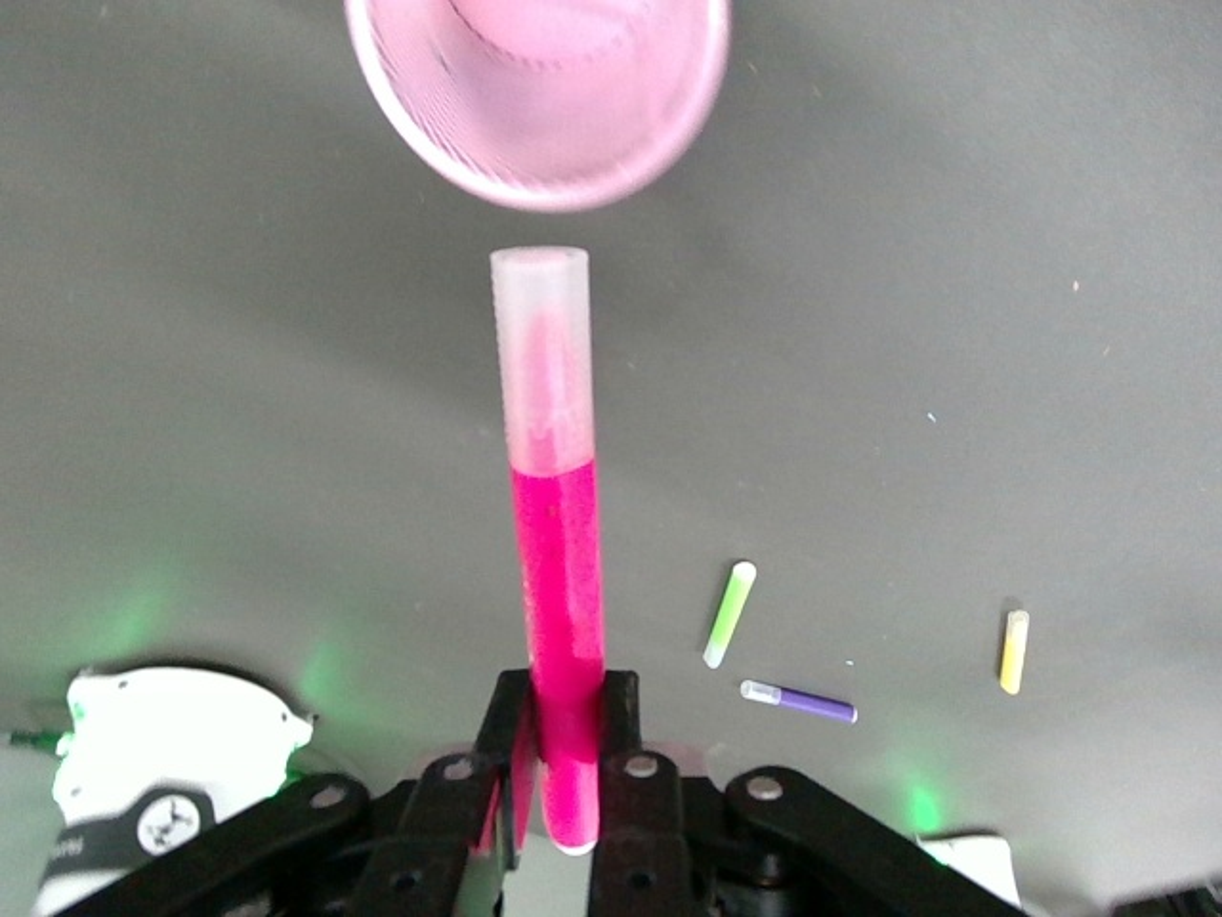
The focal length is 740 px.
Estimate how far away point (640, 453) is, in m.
0.427
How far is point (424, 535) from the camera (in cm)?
47.4
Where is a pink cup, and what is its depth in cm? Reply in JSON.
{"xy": [545, 104], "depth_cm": 24.5}
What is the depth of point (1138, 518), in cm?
48.9
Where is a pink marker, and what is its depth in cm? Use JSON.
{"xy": [541, 285], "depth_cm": 11.4}
